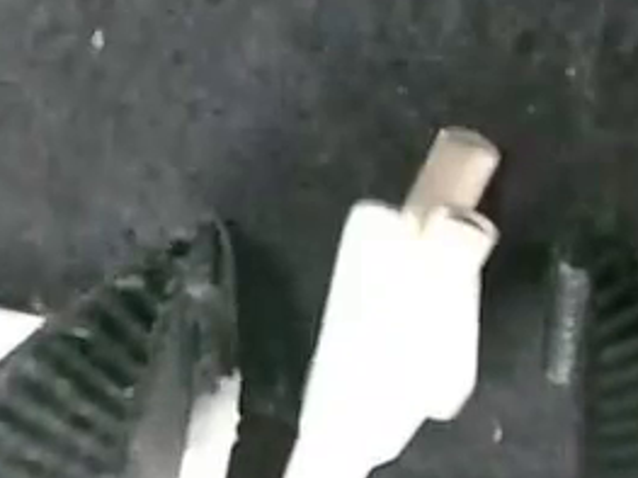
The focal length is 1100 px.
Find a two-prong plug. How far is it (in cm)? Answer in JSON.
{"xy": [389, 360], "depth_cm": 11.0}
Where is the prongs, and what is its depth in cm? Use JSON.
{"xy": [449, 178], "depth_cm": 11.1}
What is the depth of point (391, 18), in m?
0.106
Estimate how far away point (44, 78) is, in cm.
11.1
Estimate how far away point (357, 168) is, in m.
0.113
